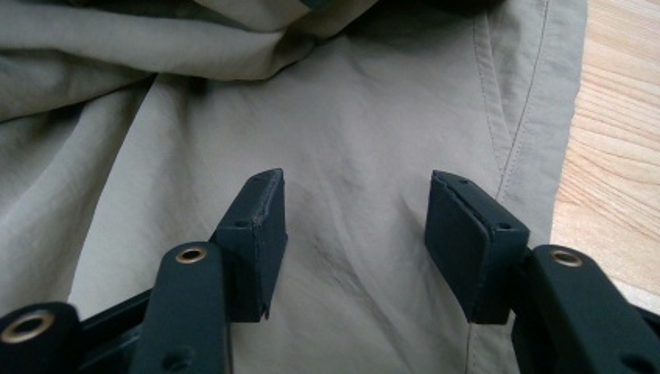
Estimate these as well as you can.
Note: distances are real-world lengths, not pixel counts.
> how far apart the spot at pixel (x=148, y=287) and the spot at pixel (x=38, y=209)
40 mm
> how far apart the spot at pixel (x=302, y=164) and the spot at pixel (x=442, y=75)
72 mm
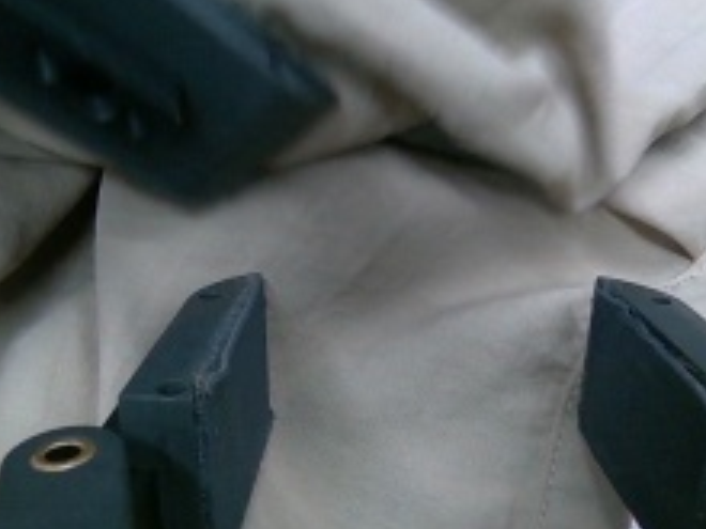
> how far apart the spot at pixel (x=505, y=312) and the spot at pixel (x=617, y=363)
20 mm
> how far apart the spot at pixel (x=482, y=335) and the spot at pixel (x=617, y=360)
20 mm
